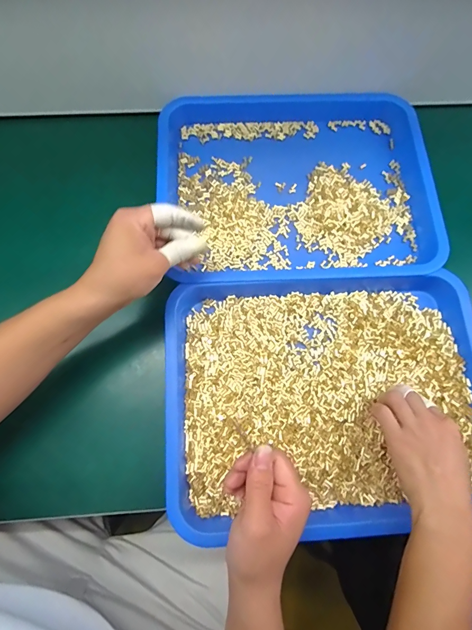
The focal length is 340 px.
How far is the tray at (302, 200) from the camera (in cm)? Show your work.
Edges: (157, 195), (435, 184)
Real size: about 39.9 cm
Apparent size = sqrt((435 - 157)^2 + (195 - 184)^2) = 278 px
Depth = focal length * real size / apparent size = 340 * 39.9 / 278 = 48.8 cm
